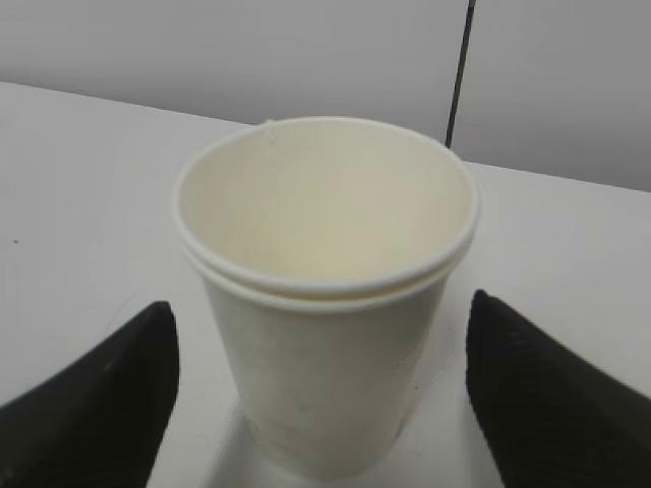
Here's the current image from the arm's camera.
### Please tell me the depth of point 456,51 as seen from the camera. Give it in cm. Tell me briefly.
Approximately 32.6 cm.

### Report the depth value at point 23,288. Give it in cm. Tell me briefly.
Roughly 21.7 cm from the viewpoint.

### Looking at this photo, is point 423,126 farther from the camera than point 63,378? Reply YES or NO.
YES

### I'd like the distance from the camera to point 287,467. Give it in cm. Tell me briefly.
Somewhere near 15.1 cm.

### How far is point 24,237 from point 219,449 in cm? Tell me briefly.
Best guess: 15.9 cm.

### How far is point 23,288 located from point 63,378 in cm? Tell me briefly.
Estimated: 16.4 cm.

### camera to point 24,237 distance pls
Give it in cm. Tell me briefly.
Around 24.6 cm.

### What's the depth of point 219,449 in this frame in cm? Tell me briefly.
Looks like 15.6 cm.

